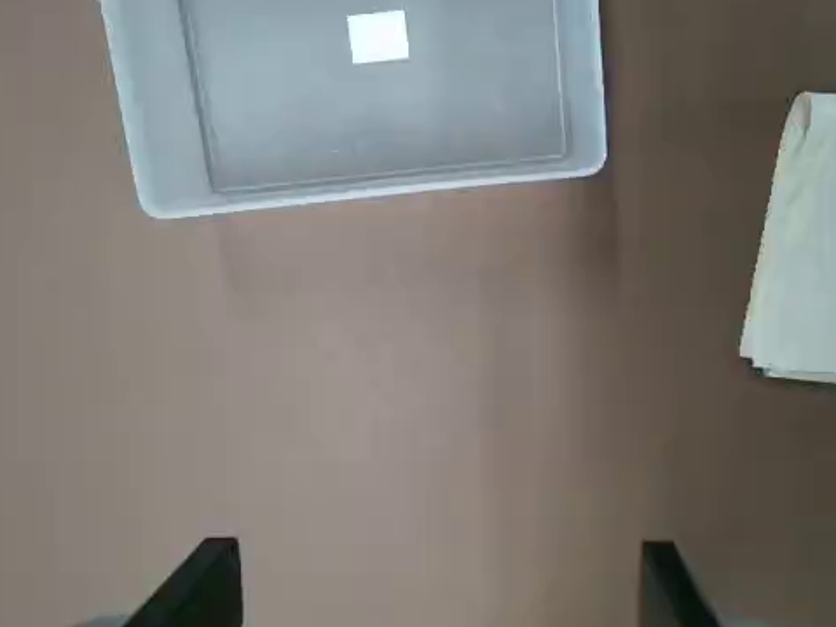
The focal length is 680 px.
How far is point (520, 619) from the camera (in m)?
0.637
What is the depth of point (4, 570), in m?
0.632
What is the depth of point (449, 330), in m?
0.583
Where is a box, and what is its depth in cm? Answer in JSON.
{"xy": [363, 53], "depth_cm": 54.3}
